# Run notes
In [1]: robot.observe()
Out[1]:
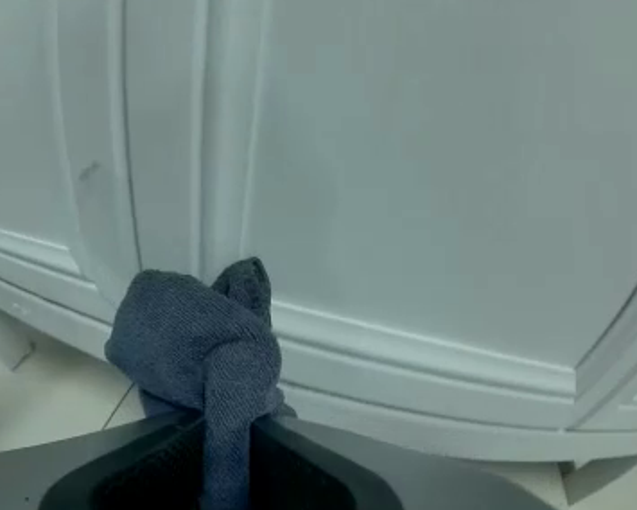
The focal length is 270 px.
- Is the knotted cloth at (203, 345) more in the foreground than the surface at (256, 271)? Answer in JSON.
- {"result": true}
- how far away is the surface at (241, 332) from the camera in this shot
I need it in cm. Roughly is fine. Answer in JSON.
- {"result_cm": 10}
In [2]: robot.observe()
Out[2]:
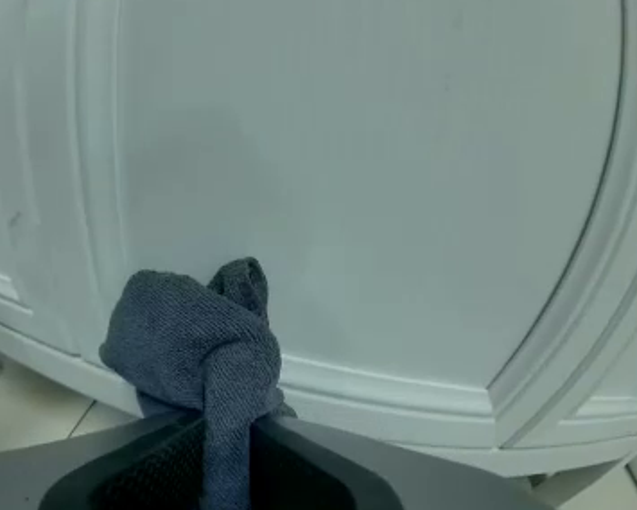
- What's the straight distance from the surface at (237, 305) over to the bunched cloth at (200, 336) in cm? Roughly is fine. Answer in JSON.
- {"result_cm": 2}
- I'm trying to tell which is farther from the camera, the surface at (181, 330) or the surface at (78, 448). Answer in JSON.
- {"result": "surface at (181, 330)"}
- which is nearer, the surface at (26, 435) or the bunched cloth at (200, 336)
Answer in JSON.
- {"result": "bunched cloth at (200, 336)"}
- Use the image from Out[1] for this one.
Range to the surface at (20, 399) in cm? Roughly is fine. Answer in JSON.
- {"result_cm": 21}
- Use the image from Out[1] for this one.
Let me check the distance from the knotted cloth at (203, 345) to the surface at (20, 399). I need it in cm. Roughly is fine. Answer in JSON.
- {"result_cm": 46}
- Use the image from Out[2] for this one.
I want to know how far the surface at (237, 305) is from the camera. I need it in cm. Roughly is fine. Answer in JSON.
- {"result_cm": 10}
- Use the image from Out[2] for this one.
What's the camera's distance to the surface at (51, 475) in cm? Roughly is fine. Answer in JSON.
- {"result_cm": 3}
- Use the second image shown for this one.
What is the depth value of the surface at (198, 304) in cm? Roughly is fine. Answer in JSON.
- {"result_cm": 9}
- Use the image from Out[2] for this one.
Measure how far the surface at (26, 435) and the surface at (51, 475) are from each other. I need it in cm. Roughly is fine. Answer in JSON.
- {"result_cm": 44}
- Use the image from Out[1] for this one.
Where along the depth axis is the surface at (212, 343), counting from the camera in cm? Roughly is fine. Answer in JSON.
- {"result_cm": 9}
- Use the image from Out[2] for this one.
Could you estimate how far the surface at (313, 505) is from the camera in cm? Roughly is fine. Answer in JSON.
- {"result_cm": 6}
